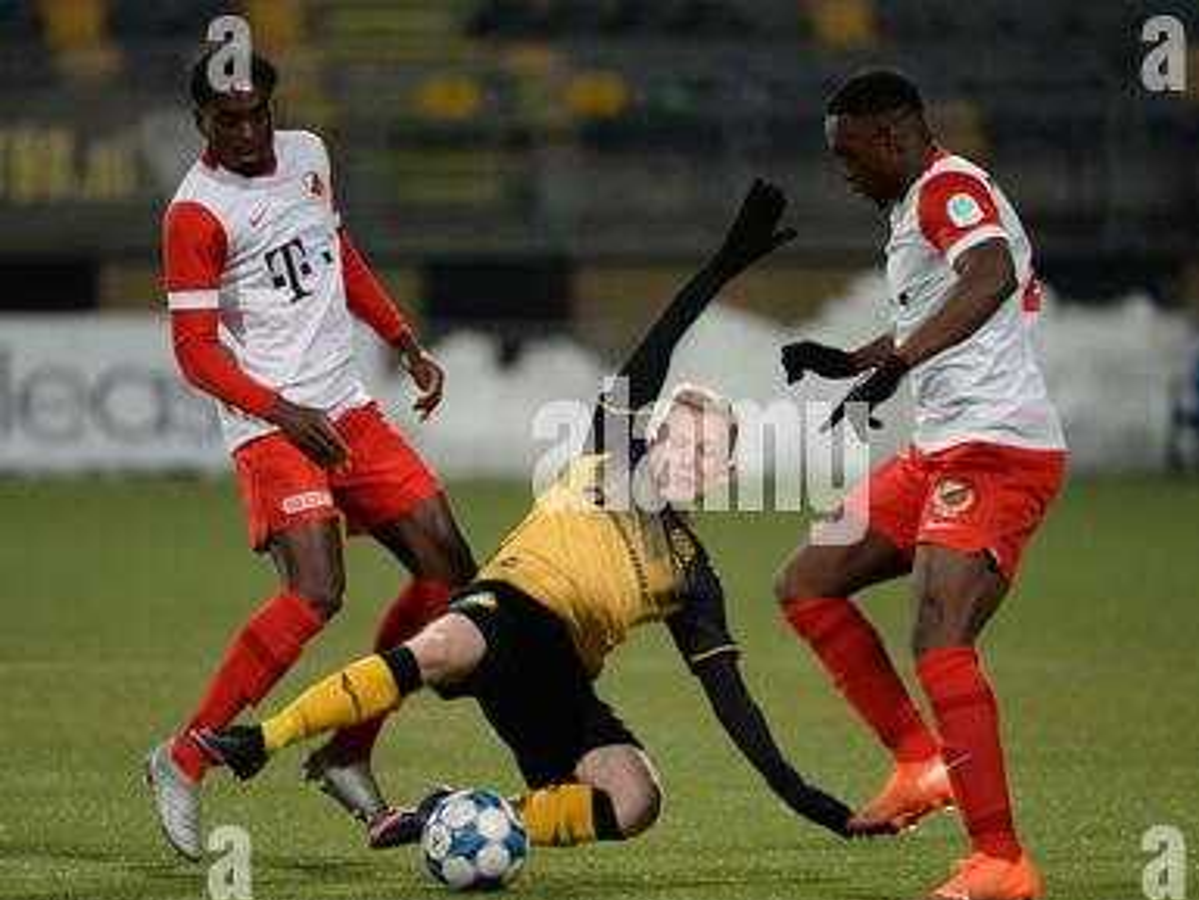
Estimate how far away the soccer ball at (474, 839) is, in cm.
1553.1
